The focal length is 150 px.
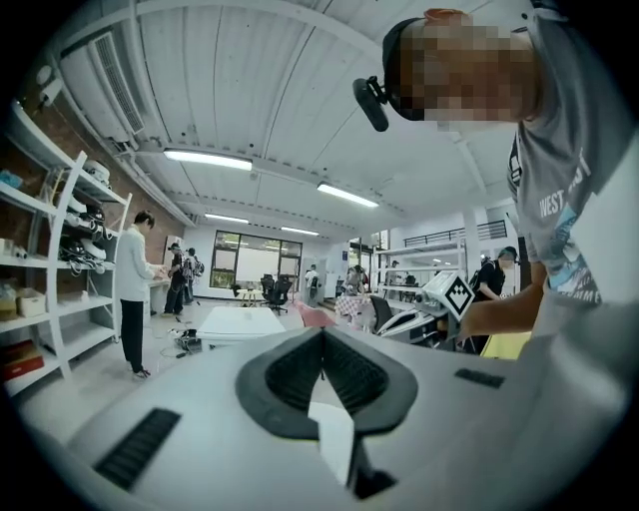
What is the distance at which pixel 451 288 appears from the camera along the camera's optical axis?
0.659 feet

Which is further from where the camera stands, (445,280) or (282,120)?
(282,120)

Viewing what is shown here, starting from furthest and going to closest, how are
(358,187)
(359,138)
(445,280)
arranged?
(358,187) → (359,138) → (445,280)

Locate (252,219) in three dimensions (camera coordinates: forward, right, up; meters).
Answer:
(4.338, -2.106, 1.108)

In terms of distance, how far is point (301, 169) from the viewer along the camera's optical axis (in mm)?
2270

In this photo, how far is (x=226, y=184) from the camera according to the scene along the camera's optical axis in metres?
2.651

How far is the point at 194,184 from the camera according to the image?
8.249 feet

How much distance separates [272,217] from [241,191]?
3.842ft

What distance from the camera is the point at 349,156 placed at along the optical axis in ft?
6.315

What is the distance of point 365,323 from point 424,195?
3.046 metres

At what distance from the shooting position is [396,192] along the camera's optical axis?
107.00 inches

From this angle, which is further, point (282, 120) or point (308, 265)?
point (308, 265)

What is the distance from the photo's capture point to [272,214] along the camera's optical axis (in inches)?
156.89

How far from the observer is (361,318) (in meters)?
3.041

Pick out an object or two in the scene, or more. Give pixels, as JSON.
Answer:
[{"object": "white ribbed ceiling", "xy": [299, 89]}]

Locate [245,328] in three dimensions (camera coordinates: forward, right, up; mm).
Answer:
(960, -545, -535)

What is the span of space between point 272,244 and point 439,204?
4.871 m

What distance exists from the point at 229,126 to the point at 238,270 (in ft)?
13.827
